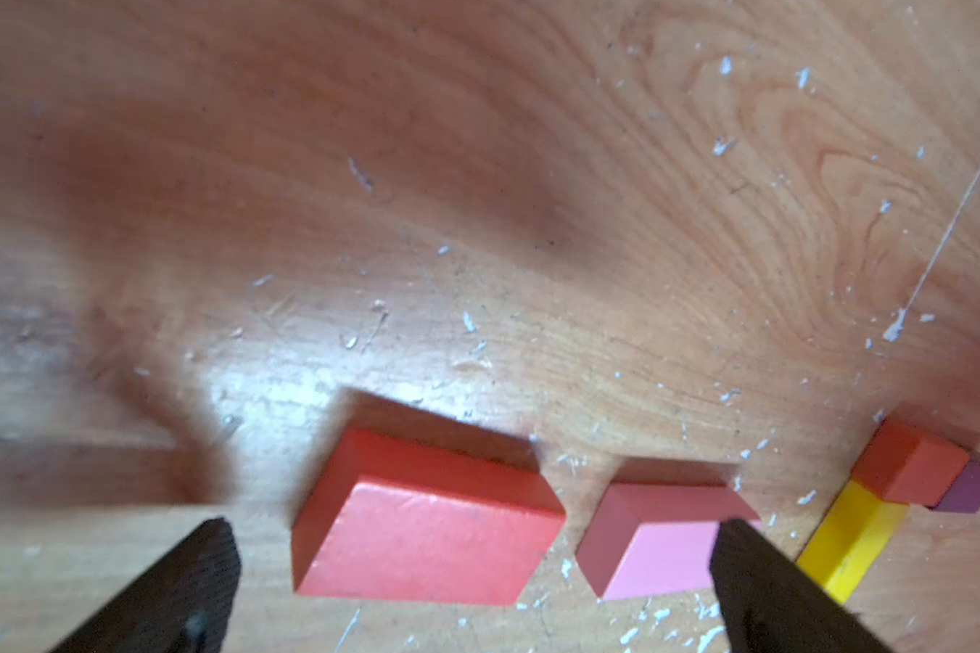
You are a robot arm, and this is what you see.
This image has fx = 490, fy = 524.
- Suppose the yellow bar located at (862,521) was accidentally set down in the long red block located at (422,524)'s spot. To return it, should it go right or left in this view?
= right
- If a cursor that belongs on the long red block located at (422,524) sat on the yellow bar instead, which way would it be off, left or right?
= right
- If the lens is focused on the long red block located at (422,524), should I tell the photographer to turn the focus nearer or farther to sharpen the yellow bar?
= farther
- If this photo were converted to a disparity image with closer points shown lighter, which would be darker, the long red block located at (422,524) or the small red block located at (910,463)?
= the small red block
